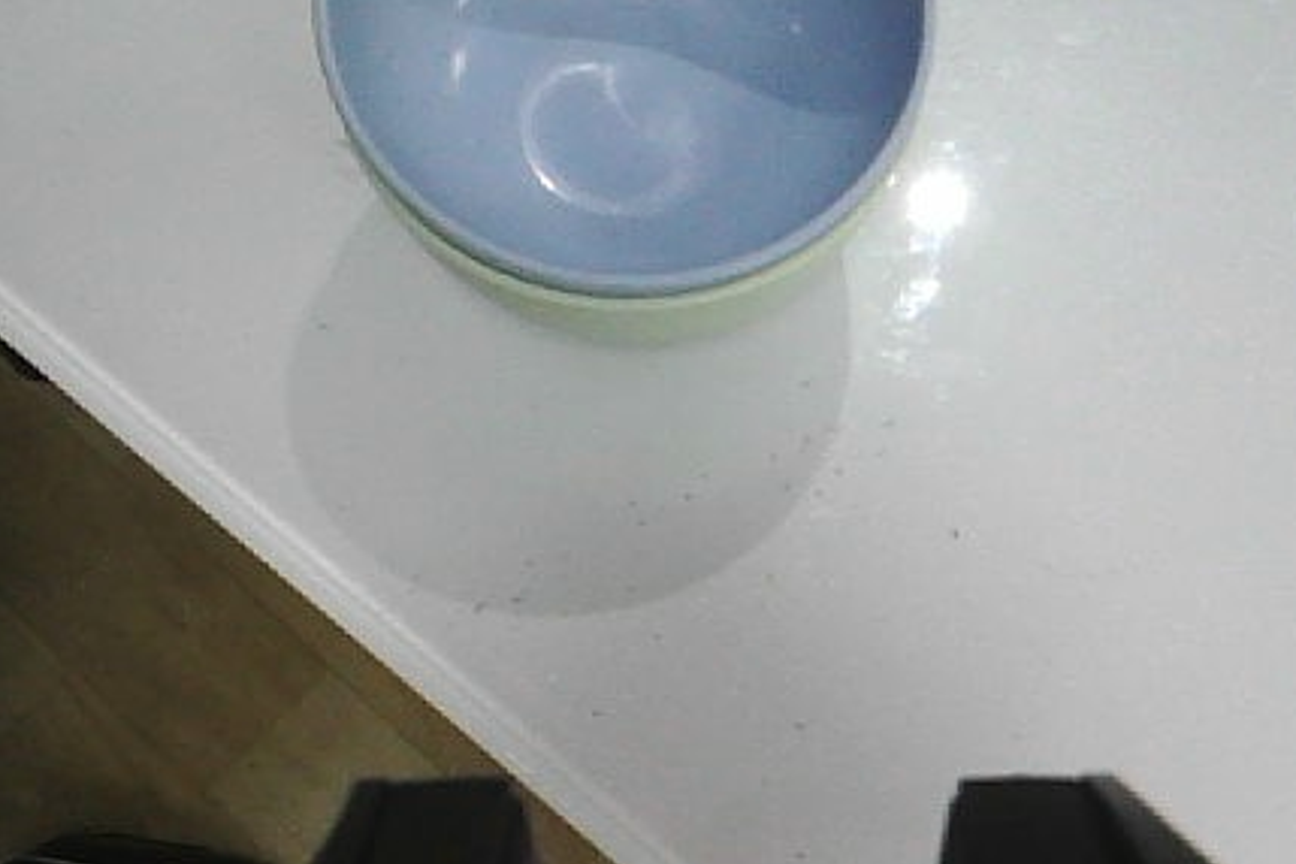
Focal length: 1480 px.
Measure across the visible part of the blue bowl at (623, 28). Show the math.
Physical size ≈ 13.1 cm
Edges: (321, 49), (925, 49)
Size in pixels = 925 − 321 = 604 px
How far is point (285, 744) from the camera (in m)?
1.18
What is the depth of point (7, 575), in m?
1.22
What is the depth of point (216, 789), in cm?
116.5
